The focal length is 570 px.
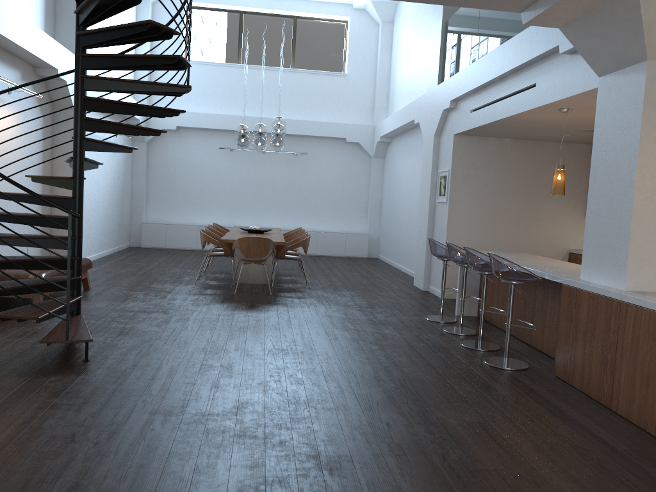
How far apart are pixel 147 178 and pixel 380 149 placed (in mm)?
5844

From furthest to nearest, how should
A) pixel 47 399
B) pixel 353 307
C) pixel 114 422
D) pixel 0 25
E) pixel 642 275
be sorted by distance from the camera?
pixel 353 307 → pixel 0 25 → pixel 642 275 → pixel 47 399 → pixel 114 422

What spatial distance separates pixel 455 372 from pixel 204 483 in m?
2.70

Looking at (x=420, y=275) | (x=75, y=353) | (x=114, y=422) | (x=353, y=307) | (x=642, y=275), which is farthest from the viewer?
(x=420, y=275)

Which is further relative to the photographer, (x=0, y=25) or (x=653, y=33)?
(x=0, y=25)

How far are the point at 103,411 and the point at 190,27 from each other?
3653 mm

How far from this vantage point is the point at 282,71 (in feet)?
46.8

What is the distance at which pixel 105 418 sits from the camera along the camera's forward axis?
348 cm

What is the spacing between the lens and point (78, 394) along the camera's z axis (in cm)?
385

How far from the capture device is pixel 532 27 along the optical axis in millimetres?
5940

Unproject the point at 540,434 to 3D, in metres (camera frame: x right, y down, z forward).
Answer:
(1.35, 1.20, 3.61)

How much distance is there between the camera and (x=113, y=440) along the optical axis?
10.4 feet

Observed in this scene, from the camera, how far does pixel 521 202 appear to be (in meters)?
8.78

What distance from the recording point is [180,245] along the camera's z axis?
45.6 ft

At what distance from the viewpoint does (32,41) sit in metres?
6.96

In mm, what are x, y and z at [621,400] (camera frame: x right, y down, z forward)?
(2072, 1089, 4016)

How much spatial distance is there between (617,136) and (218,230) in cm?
775

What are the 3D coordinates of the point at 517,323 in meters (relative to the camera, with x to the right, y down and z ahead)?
(2.10, 0.86, 6.30)

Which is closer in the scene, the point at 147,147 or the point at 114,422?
the point at 114,422

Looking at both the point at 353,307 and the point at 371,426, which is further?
the point at 353,307

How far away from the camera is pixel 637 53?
4127 millimetres

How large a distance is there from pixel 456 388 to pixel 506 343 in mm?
1013

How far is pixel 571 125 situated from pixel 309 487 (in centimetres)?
595
